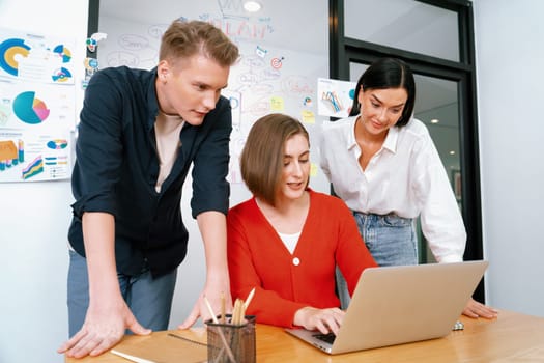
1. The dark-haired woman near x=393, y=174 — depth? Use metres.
About 2.24 meters
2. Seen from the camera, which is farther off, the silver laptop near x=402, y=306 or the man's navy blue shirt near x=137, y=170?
The man's navy blue shirt
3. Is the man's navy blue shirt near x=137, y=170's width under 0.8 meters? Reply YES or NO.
YES
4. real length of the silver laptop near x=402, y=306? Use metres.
About 0.42 meters
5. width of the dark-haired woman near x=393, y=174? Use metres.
About 0.37 meters
